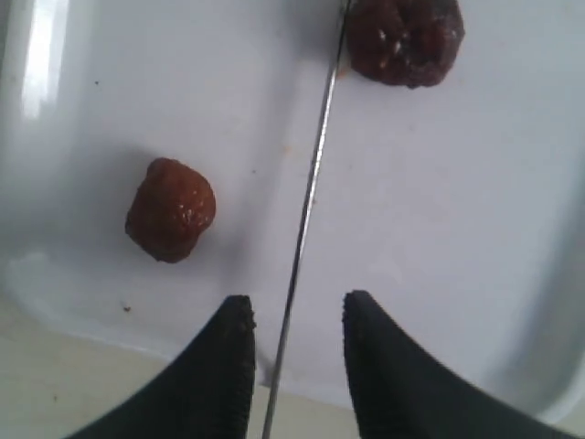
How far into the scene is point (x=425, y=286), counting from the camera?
14.9cm

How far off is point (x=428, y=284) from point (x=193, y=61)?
10.3cm

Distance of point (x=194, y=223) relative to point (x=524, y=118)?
10.4cm

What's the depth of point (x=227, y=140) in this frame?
14.3cm

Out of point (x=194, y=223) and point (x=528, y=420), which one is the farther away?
Point (x=194, y=223)

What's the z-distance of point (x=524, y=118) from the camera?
13.7cm

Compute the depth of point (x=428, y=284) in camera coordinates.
14.8cm

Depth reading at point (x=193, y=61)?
13.9cm

